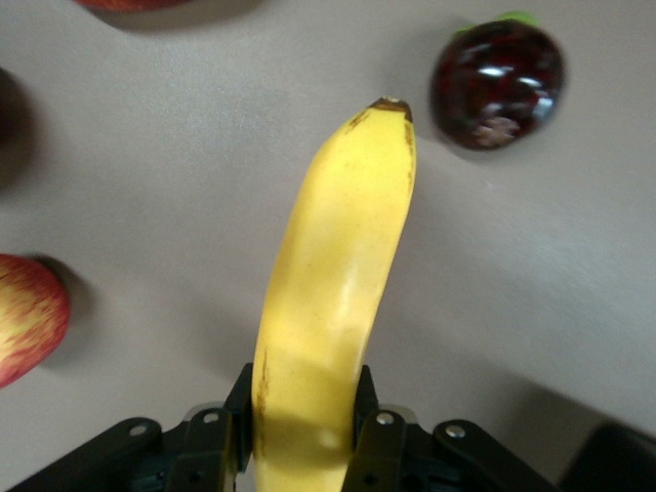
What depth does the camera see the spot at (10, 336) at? about 0.197 metres
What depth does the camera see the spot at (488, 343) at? about 0.254 metres
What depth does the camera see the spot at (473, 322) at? about 0.251 metres
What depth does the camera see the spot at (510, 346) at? about 0.254 metres
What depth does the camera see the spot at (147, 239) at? about 0.243 metres
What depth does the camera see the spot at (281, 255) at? about 0.126 metres
